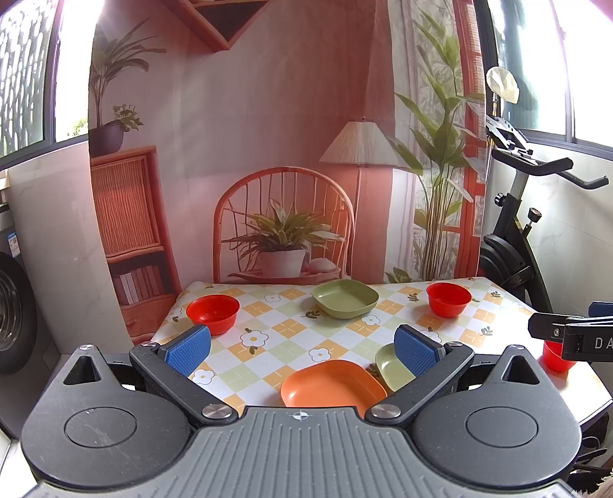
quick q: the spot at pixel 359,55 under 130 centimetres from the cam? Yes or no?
yes
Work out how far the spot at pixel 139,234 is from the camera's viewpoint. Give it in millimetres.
approx. 723 millimetres
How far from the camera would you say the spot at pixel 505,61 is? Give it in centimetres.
approx. 102.4 centimetres
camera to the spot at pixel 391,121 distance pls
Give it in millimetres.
approx. 727 millimetres
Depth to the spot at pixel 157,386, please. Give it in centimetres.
approx. 7.0 centimetres
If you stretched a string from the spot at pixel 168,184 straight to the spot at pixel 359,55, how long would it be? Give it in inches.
approx. 24.9 inches
